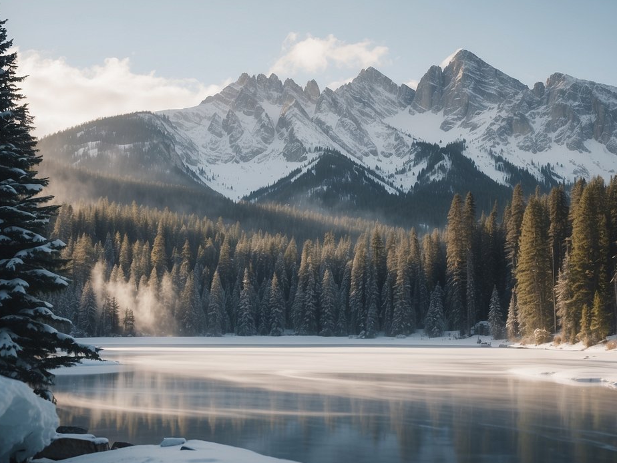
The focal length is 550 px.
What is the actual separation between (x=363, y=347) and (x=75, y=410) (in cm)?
5064

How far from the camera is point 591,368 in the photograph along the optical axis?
114 feet

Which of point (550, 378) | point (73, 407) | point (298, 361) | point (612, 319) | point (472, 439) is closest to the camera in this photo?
point (472, 439)

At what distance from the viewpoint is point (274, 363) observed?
139 ft

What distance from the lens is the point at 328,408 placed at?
21.3 metres

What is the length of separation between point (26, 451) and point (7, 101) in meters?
11.3

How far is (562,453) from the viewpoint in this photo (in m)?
14.7

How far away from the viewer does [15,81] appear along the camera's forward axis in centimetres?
1765

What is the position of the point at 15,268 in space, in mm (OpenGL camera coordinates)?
(-8409, -1079, -15720)

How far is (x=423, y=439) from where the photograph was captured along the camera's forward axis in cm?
1589

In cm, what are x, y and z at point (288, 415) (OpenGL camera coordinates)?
(-71, -662, -1965)

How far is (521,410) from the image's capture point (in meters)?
21.2

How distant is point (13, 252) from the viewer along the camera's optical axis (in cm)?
1653

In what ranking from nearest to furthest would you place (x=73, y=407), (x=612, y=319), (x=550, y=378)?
(x=73, y=407)
(x=550, y=378)
(x=612, y=319)

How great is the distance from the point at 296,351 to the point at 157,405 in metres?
37.8

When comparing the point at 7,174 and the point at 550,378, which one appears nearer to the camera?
the point at 7,174

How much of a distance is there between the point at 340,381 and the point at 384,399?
263 inches

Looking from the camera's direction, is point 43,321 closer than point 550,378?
Yes

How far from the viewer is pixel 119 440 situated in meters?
15.6

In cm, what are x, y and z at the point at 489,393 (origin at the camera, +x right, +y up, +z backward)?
(843, -759, -2576)

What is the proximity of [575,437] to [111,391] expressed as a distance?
66.6 feet

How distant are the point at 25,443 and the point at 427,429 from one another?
11.8 metres

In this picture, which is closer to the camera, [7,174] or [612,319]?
[7,174]
